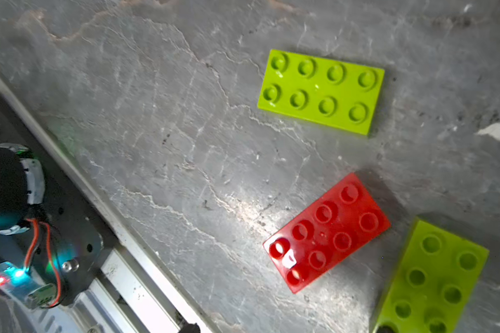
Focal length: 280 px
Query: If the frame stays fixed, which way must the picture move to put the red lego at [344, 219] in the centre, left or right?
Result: Left.
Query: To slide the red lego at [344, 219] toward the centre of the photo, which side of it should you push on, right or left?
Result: Right.
